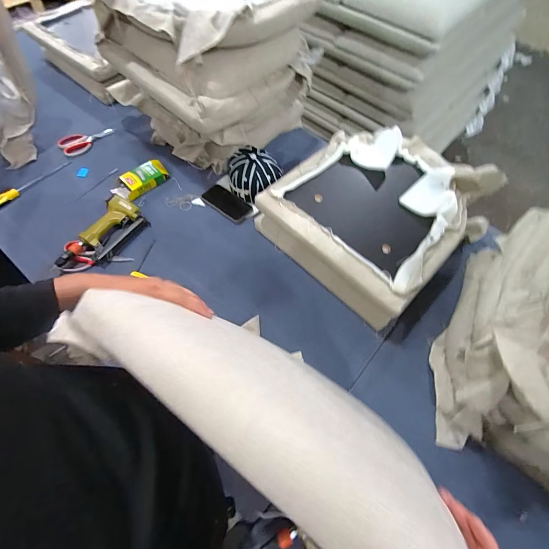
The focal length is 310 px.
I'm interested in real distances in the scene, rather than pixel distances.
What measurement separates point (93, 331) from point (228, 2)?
0.822 meters

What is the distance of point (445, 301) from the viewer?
0.817 meters

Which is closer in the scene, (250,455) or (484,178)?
(250,455)

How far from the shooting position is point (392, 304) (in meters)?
0.679

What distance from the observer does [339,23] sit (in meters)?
1.229

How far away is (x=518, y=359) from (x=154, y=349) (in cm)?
48.7

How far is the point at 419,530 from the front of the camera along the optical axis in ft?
0.721

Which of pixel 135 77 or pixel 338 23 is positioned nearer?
pixel 135 77

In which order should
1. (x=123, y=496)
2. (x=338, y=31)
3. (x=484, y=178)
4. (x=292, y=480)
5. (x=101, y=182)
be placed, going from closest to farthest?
1. (x=292, y=480)
2. (x=123, y=496)
3. (x=484, y=178)
4. (x=101, y=182)
5. (x=338, y=31)

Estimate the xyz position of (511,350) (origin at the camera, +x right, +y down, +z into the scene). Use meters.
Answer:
(0.350, 0.112, 0.451)

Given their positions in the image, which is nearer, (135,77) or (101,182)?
(135,77)

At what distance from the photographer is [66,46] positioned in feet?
3.703

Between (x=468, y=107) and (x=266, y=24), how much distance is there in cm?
160.9

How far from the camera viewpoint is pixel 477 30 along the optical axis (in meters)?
1.290

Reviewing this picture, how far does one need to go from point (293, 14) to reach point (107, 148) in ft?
2.412

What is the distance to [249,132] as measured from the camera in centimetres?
101.6

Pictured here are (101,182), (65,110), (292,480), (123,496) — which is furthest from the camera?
(65,110)

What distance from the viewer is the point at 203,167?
1040 millimetres

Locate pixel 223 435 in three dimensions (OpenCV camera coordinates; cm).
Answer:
(-4.5, 14.2, 26.8)

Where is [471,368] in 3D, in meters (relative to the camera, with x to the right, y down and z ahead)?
(0.353, 0.169, 0.549)

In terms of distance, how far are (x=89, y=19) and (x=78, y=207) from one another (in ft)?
2.973

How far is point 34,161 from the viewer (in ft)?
3.330

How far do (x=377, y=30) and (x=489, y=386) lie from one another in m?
1.257
